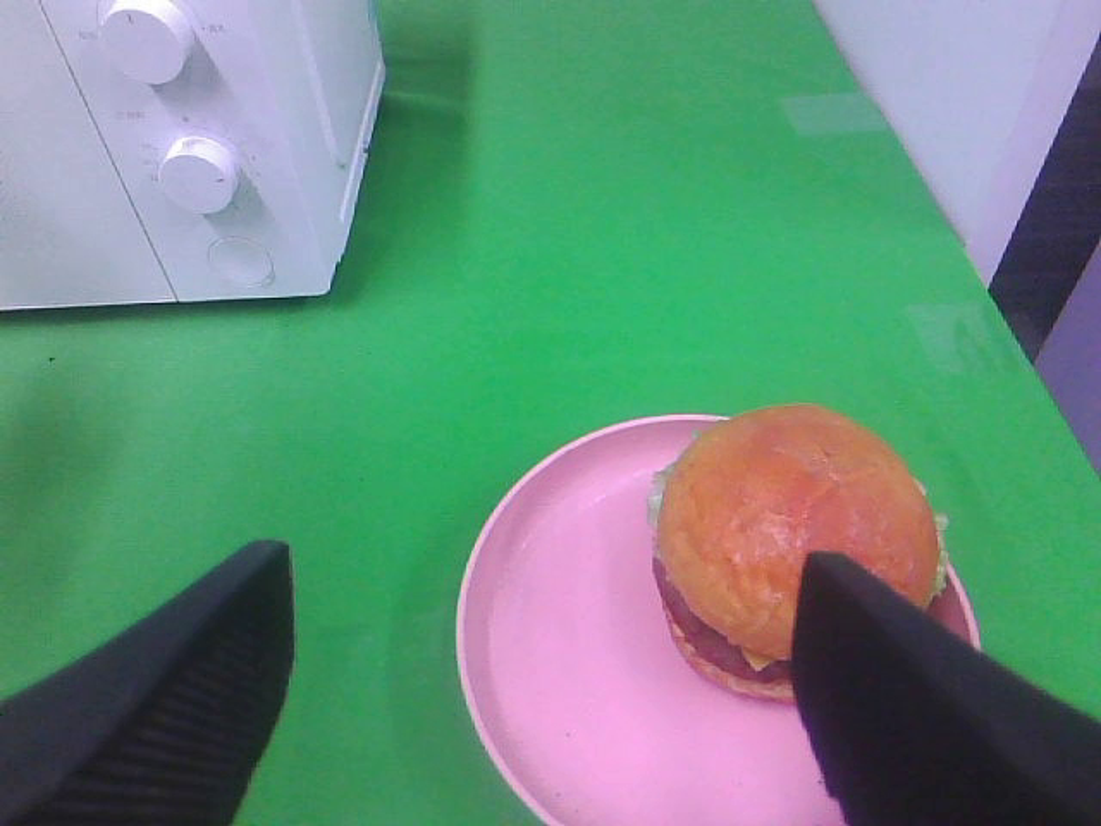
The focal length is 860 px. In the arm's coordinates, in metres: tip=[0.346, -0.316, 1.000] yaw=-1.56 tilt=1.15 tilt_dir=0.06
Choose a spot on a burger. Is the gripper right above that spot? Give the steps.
Burger: at (793, 537)
Where the gripper would land: below the picture
Error right in the picture ≈ 0.072 m
Error up in the picture ≈ 0.107 m
Picture right, in the arm's axes = (cos(yaw), sin(yaw)) = (cos(-1.56), sin(-1.56)) = (0.011, -1.000)
Picture up, in the arm's axes = (-sin(yaw), cos(yaw)) = (1.000, 0.011)
Move = error right × picture right + error up × picture up = 0.072 × (0.011, -1.000) + 0.107 × (1.000, 0.011) = (0.108, -0.071) m
New position = tip + move = (0.346, -0.316) + (0.108, -0.071) = (0.454, -0.387) m
Distance to move = √(0.108² + (-0.071)²) = 0.129 m
Lined up (within 0.02 m)? 0.129 ≥ 0.02, so no
